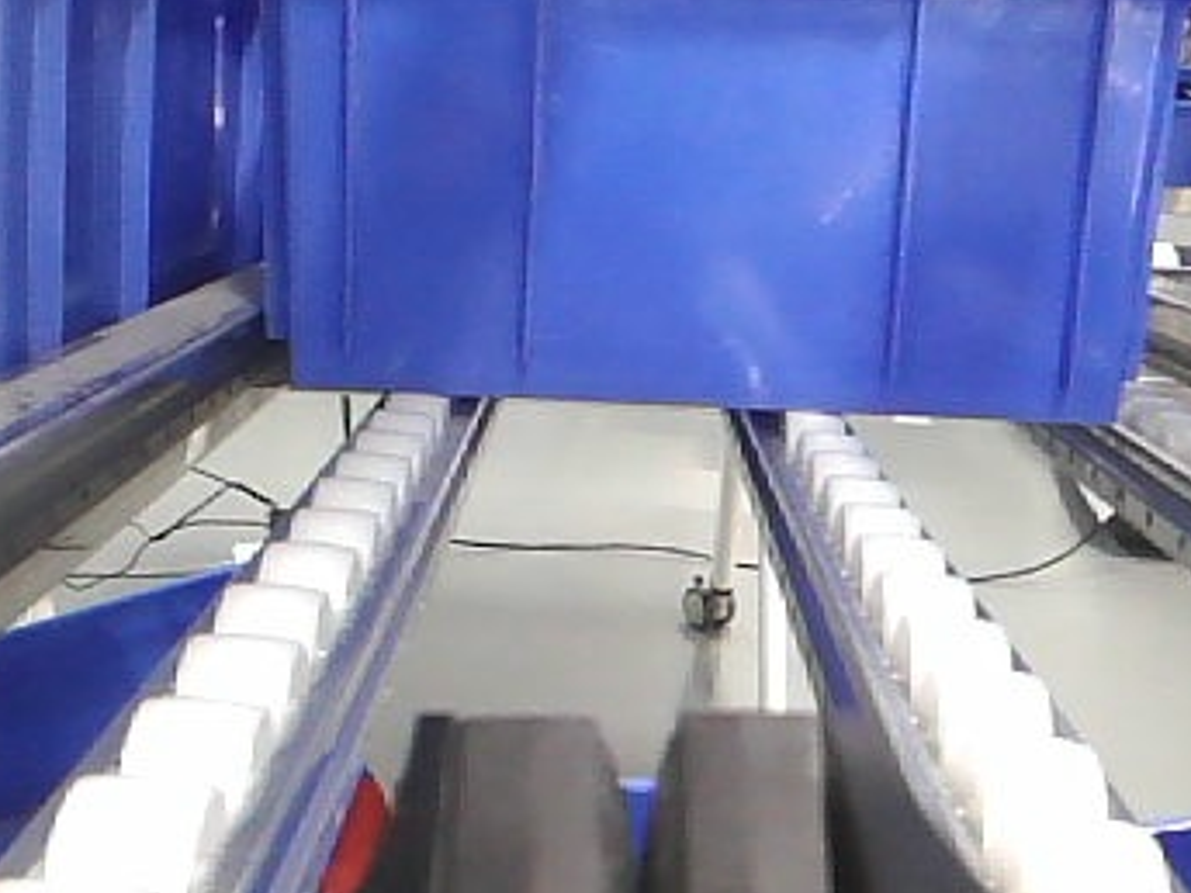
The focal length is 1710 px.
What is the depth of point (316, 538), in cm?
50.5
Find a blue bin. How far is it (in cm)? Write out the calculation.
Position in the image: (725, 164)
Edges: (282, 147), (1153, 189)
Span in the image = √((1153 - 282)² + (189 - 147)²) = 872 px
Actual span ≈ 31.4 cm
Depth = focal length × actual span / span in the image = 1710 × 31.4 / 872 = 61.6 cm
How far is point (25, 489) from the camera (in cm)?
42.6
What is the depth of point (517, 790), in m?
0.099
